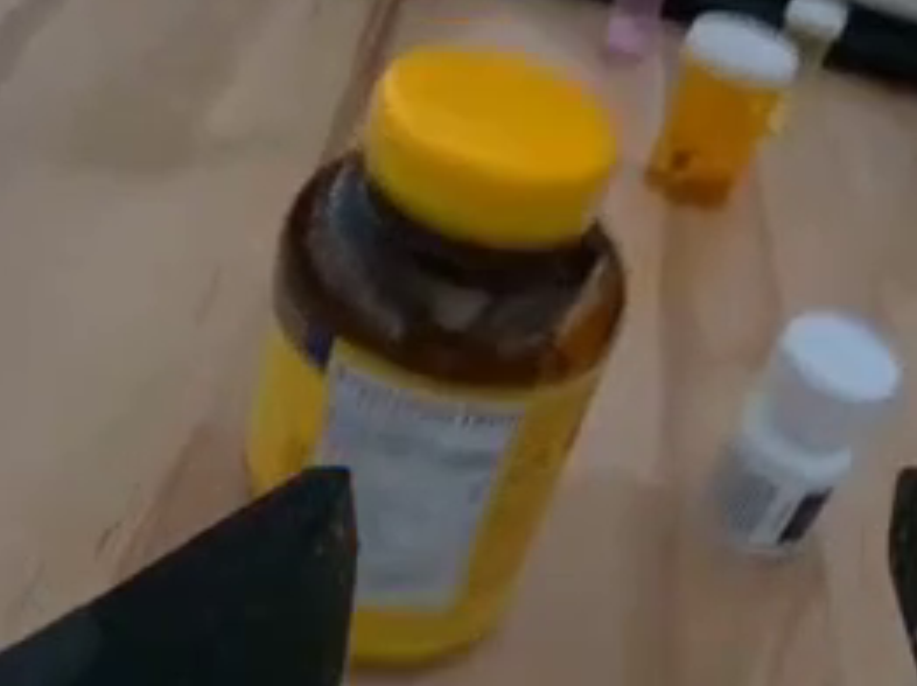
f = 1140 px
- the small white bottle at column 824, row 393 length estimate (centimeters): 7.3
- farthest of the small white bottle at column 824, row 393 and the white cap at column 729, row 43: white cap
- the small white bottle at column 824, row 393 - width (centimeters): 3.3
